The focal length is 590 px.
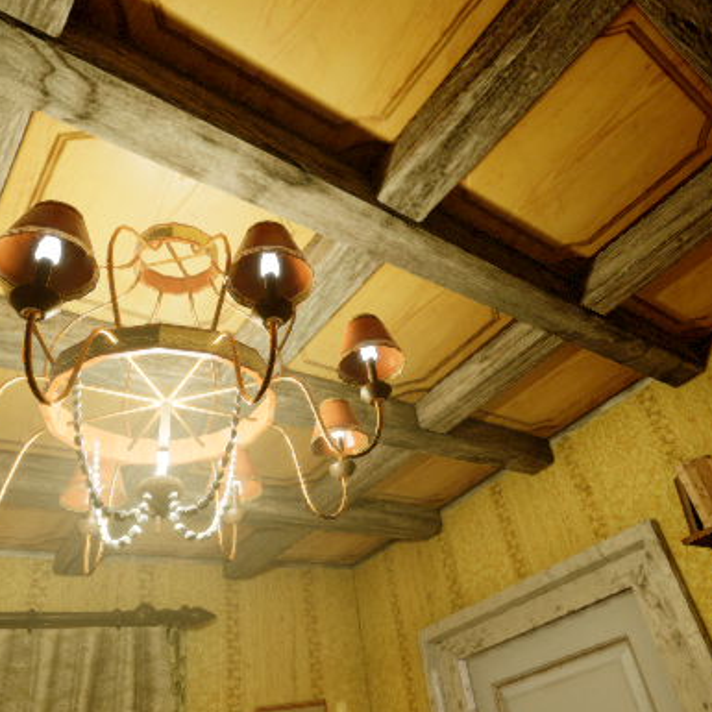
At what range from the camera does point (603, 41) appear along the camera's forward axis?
1280 millimetres

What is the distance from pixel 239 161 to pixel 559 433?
7.22 feet

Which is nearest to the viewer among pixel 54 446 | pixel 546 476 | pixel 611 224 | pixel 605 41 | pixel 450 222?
pixel 605 41

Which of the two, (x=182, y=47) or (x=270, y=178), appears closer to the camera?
(x=182, y=47)

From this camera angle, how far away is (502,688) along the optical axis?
9.59 feet

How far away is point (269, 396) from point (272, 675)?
2.57m

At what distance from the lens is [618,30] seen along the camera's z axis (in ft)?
4.14

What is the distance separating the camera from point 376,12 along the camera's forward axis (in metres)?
1.18

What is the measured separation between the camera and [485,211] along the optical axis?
1.66 metres

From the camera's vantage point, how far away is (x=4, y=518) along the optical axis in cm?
275

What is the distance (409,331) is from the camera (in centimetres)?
208

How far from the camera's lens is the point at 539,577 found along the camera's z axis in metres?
2.75

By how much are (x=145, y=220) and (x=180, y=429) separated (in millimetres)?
863

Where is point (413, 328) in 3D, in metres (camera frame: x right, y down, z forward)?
(0.21, -0.10, 2.06)

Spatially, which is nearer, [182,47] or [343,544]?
[182,47]

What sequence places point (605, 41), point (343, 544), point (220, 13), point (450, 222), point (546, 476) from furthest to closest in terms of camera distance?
1. point (343, 544)
2. point (546, 476)
3. point (450, 222)
4. point (605, 41)
5. point (220, 13)

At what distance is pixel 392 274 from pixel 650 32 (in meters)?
0.94

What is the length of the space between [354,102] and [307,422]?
1223 mm

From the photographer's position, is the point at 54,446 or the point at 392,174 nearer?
the point at 392,174

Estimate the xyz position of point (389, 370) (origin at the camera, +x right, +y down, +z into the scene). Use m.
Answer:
(0.08, 0.03, 1.38)

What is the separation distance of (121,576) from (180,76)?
106 inches

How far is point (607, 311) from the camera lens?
1946 millimetres

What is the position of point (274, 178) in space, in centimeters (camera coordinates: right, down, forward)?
(-18, -41, 134)
